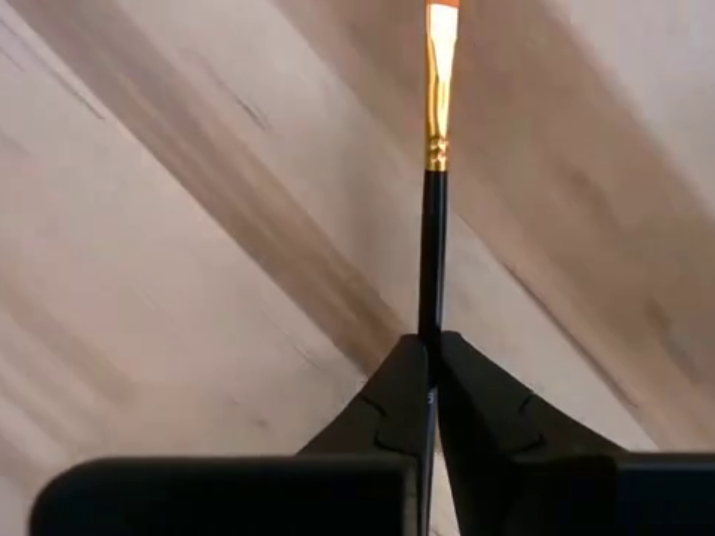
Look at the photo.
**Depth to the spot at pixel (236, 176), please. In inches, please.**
4.5

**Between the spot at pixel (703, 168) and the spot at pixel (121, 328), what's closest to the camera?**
spot at pixel (703, 168)

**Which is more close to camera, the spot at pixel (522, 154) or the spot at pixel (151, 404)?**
spot at pixel (522, 154)

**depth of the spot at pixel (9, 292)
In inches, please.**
4.9

